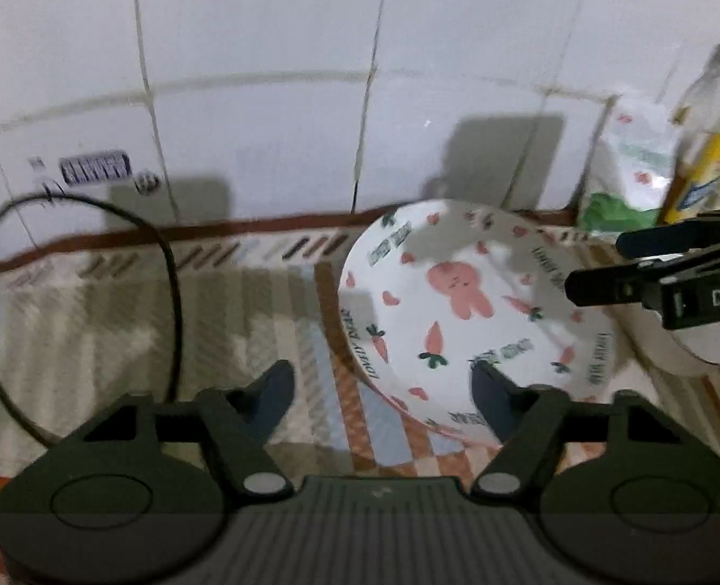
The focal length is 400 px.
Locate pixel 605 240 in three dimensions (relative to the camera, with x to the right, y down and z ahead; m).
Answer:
(0.258, -0.053, 0.363)

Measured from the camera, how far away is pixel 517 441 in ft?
0.238

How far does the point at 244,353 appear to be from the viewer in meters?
0.251

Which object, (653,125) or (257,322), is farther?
(653,125)

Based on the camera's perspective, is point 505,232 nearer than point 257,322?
No

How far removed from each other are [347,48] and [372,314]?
17.6cm

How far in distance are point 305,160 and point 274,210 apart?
0.052 metres

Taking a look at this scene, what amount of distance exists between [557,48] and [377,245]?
0.213 m

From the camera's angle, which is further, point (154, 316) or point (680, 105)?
point (680, 105)

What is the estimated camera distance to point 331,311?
0.911 ft

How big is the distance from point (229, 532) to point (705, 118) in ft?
1.604

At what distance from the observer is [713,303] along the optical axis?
0.100 m

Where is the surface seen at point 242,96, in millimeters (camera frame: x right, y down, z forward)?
(-79, -128, 234)

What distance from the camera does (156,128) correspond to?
0.233 metres

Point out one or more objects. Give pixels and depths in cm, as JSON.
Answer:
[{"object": "white bowl", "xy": [697, 351], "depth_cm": 21.1}, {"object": "white rabbit-and-carrot plate", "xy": [472, 313], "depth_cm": 28.1}]

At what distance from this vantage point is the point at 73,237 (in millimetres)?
275

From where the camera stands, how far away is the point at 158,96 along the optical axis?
21.5 cm

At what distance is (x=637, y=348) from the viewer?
0.281m
